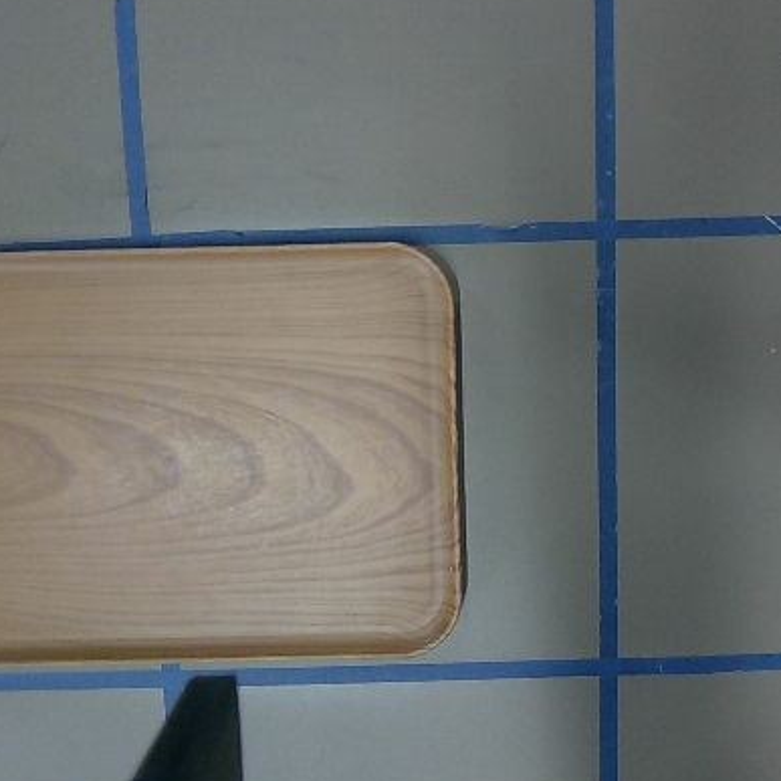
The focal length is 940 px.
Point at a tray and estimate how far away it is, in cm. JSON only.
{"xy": [150, 453], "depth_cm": 50.4}
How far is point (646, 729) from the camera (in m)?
0.526
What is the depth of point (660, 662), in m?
0.521
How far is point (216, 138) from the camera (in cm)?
48.4
